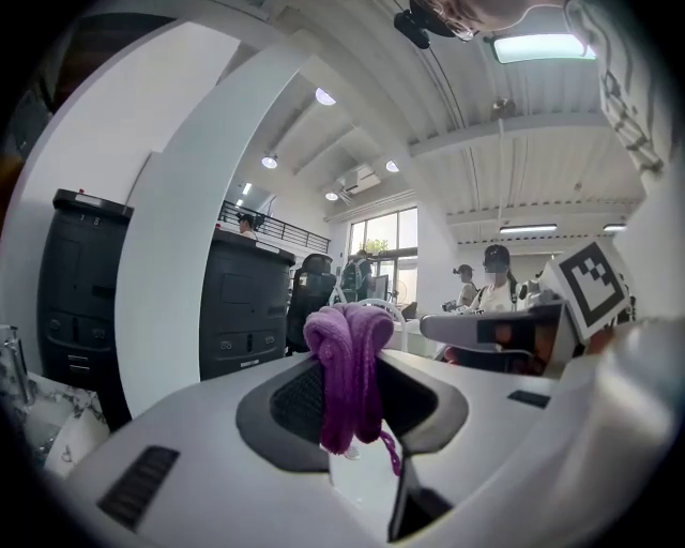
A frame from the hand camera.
Query: Could you check if the cloth located at (350, 369) is closer to the camera than 0.5 feet? Reply YES or NO.
Result: YES
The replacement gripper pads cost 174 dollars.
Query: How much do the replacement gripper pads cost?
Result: The replacement gripper pads cost 174 dollars.
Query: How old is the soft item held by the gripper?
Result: Can't tell its age from a photo
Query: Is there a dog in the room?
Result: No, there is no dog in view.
Query: Measure how far the spot at (332, 183) and the cloth located at (350, 369) are from each other. (Unit: feet) Digits only.
Result: 23.0
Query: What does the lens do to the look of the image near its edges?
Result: Curved fisheye distortion, dark corners
